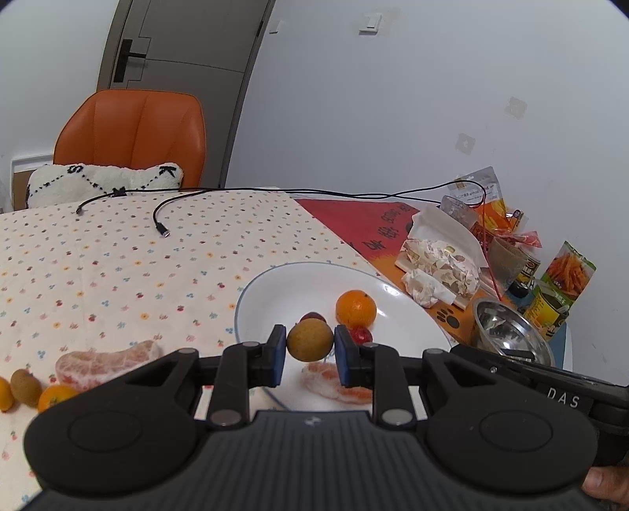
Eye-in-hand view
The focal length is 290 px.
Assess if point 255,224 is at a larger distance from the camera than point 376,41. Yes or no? no
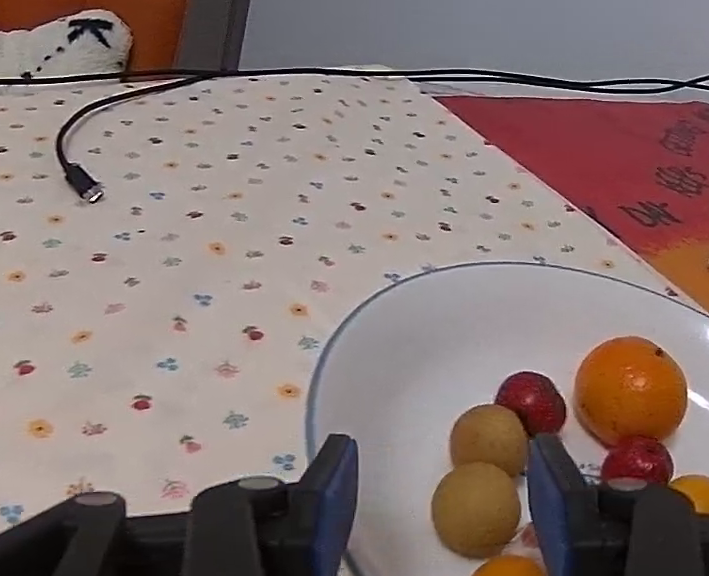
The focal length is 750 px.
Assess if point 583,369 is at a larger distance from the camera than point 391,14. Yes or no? no
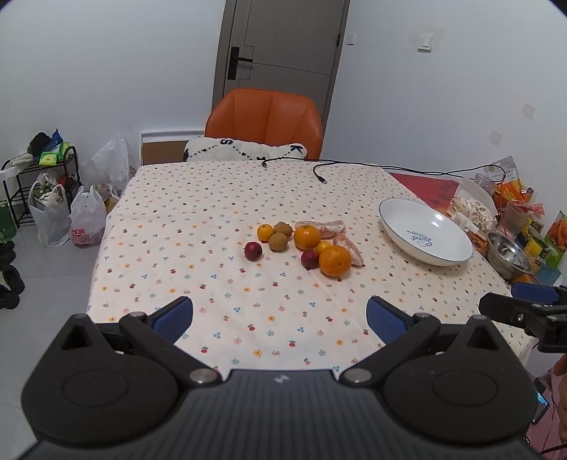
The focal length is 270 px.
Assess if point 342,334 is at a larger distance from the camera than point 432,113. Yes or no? no
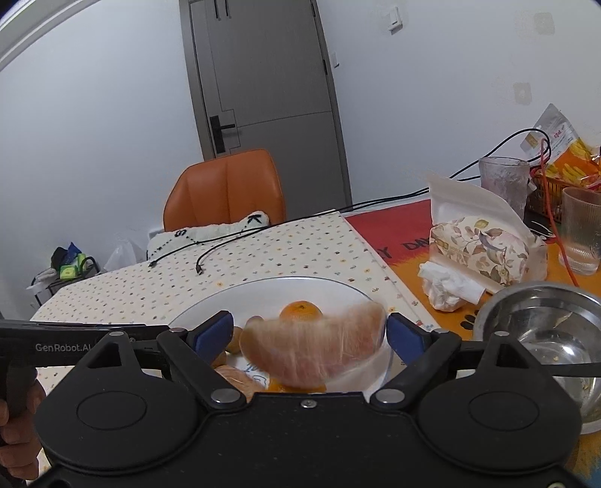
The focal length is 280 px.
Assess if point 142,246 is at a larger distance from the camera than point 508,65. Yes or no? yes
